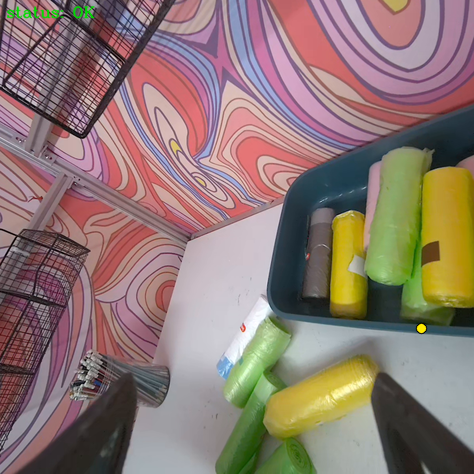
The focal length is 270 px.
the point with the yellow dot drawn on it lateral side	right
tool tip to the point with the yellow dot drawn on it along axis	13.1cm
